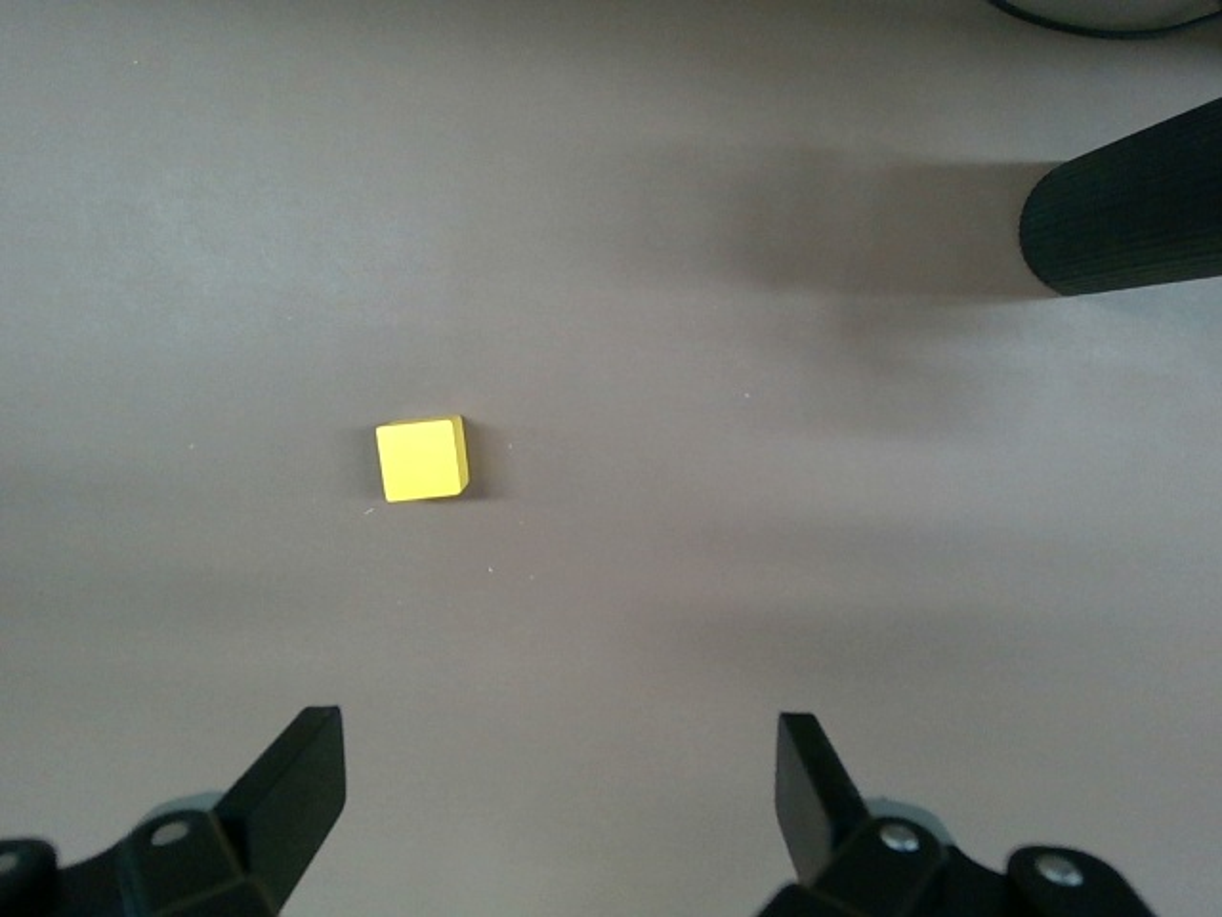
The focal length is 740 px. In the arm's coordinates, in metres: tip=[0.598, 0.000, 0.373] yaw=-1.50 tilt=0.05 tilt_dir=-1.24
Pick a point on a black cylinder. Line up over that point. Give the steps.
Black cylinder: pixel (1121, 218)
Going straight down, the gripper lands at: (570, 491)
Gap right in the picture ≈ 0.315 m
Gap up in the picture ≈ 0.167 m
Picture right, in the arm's axes = (cos(yaw), sin(yaw)) = (cos(-1.50), sin(-1.50)) = (0.071, -0.997)
Picture up, in the arm's axes = (-sin(yaw), cos(yaw)) = (0.997, 0.071)
Move = gap right * picture right + gap up * picture up = 0.315 * (0.071, -0.997) + 0.167 * (0.997, 0.071) = (0.189, -0.302) m
Target = tip + move = (0.598, 0.000) + (0.189, -0.302) = (0.787, -0.302) m
Distance to move = sqrt(0.189^2 + (-0.302)^2) = 0.356 m
Lined up before moving (within 0.02 m)? 0.356 >= 0.02, so no
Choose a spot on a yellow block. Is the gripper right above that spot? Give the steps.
Yellow block: pixel (422, 453)
Going straight down, the gripper lands at: (570, 491)
Gap right in the picture ≈ -0.094 m
Gap up in the picture ≈ 0.034 m
Picture right, in the arm's axes = (cos(yaw), sin(yaw)) = (cos(-1.50), sin(-1.50)) = (0.071, -0.997)
Picture up, in the arm's axes = (-sin(yaw), cos(yaw)) = (0.997, 0.071)
Move = gap right * picture right + gap up * picture up = -0.094 * (0.071, -0.997) + 0.034 * (0.997, 0.071) = (0.027, 0.096) m
Target = tip + move = (0.598, 0.000) + (0.027, 0.096) = (0.625, 0.096) m
Distance to move = sqrt(0.027^2 + 0.096^2) = 0.100 m
Lined up (within 0.02 m)? 0.100 >= 0.02, so no
